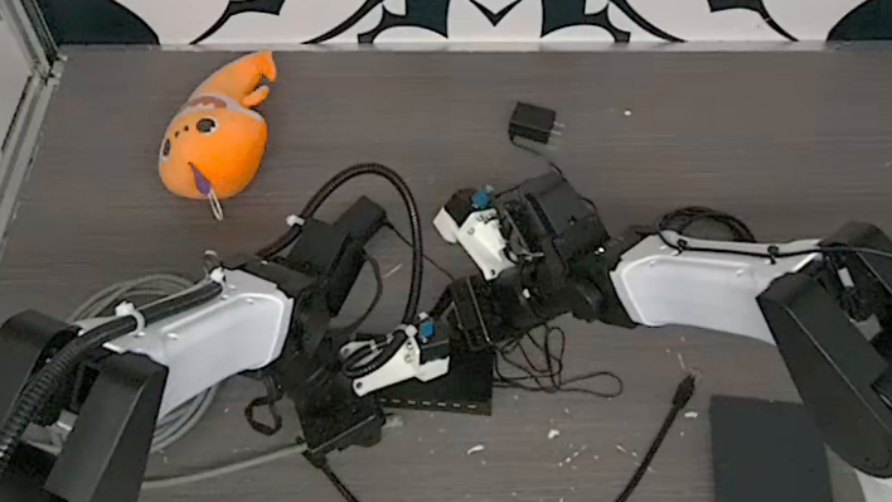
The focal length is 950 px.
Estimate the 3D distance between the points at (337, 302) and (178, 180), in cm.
32.9
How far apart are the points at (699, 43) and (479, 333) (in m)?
0.608
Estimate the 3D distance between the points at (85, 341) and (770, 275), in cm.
40.8
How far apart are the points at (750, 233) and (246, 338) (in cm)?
62.1
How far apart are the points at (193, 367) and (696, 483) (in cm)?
52.4
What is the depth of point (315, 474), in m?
0.886
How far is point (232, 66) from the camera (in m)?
1.161
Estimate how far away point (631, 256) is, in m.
0.745
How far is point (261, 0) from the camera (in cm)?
123.0
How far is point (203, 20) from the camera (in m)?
1.262
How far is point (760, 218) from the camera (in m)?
1.065
